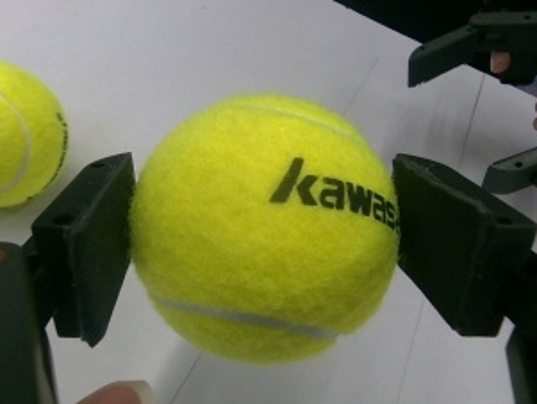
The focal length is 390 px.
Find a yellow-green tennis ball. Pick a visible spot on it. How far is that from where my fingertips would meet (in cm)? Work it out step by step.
Where the fingertips would meet: pixel (254, 197), depth ≈ 10.8 cm
Yellow-green tennis ball: pixel (264, 224), depth ≈ 6.4 cm
Forward = object depth - fingertip depth = 6.4 - 10.8 = -4.4 cm
Right of the fingertips ≈ 0.0 cm
Down from the fingertips ≈ 0.6 cm
Total distance = √(forward² + right² + down²) = √((-4.4)² + 0.0² + 0.6²) = 4.4 cm
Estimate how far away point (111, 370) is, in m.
0.166
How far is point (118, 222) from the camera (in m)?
0.089
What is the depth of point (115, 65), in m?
0.269
